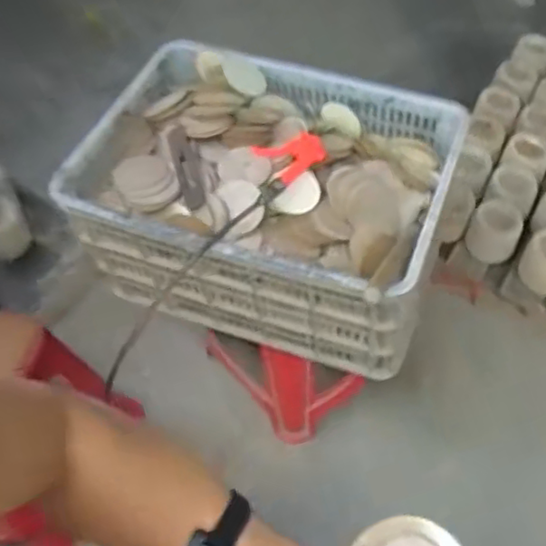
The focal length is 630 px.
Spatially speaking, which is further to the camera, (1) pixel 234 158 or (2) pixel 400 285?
(1) pixel 234 158

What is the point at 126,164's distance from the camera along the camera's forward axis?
3.521ft

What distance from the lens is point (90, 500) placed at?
0.473 meters

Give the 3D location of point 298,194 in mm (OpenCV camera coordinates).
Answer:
(43, -126, 1001)

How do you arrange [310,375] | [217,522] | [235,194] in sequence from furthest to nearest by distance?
[310,375] > [235,194] > [217,522]

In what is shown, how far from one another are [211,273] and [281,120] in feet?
1.054

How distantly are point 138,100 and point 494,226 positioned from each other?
89.8 centimetres

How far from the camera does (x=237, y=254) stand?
36.53 inches

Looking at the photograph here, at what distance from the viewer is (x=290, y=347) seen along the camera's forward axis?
1.131 meters

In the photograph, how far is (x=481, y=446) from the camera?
5.082ft

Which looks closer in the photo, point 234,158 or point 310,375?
point 234,158

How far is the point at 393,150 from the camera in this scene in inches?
43.72

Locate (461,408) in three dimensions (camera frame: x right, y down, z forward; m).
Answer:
(0.483, 0.345, 1.582)

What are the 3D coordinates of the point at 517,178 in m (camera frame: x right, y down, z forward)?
(0.629, -0.242, 1.538)

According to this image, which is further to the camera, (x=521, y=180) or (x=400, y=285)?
(x=521, y=180)

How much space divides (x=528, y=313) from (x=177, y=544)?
48.84 inches

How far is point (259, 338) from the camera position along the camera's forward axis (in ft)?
3.767

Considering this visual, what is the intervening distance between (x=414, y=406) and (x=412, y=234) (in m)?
0.774

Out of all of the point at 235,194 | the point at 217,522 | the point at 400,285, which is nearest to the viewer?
the point at 217,522

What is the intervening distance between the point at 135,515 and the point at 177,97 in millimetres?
813

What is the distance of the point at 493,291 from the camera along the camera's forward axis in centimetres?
153.9

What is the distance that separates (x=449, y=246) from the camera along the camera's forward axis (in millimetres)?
1568

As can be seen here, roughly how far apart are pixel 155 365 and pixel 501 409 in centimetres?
85.3
